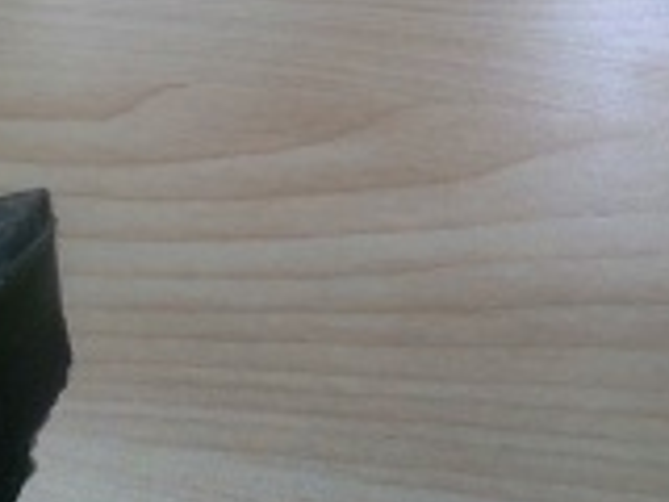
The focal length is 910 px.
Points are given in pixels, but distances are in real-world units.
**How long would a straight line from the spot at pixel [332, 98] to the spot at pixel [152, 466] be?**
about 8.7 centimeters

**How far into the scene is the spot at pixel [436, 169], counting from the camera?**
about 17.3 centimeters

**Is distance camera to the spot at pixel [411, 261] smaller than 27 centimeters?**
yes

